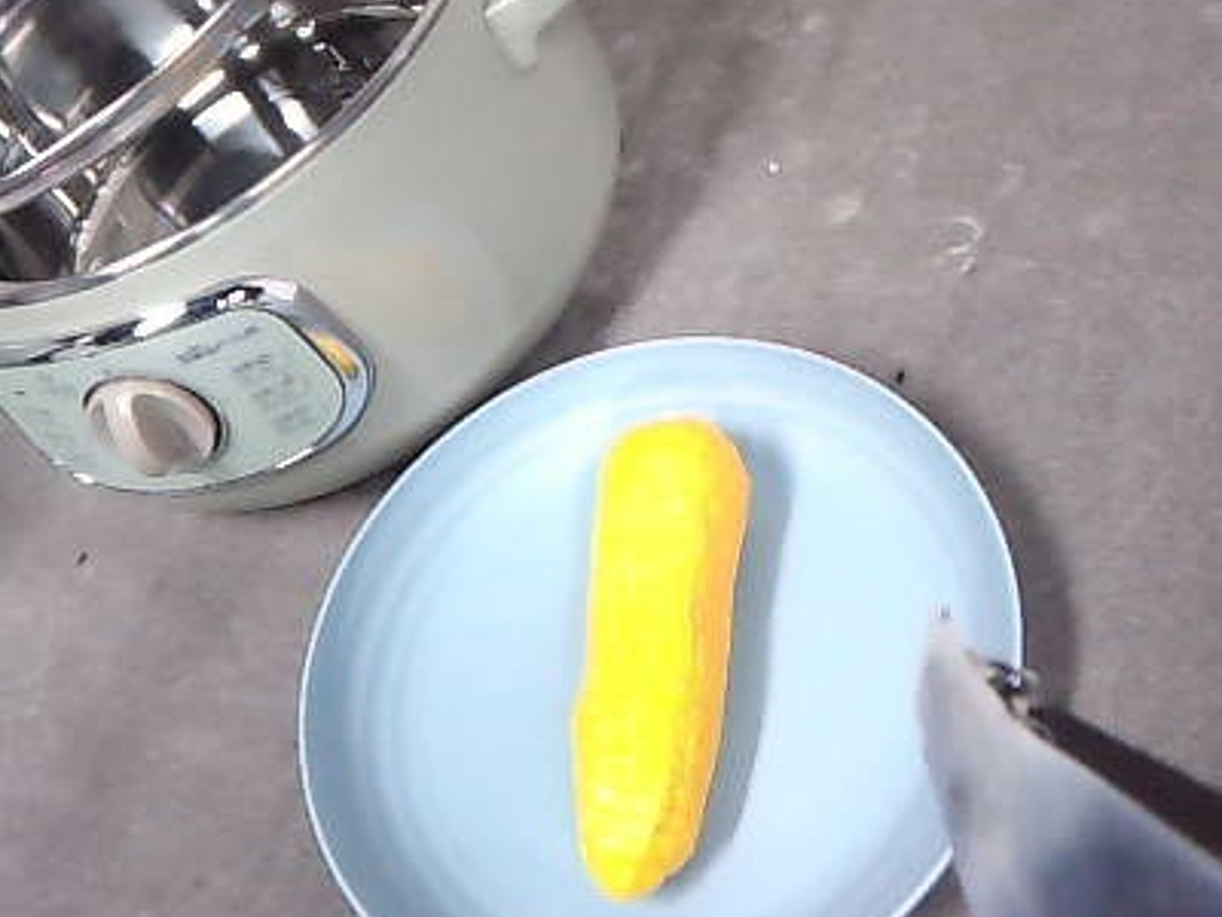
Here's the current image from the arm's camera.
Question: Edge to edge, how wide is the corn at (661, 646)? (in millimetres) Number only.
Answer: 37

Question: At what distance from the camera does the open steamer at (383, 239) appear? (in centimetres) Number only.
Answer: 39.1

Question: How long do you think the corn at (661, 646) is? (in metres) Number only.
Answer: 0.129

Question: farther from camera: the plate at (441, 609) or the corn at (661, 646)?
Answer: plate

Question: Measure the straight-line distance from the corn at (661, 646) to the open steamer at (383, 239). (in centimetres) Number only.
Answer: 13.7

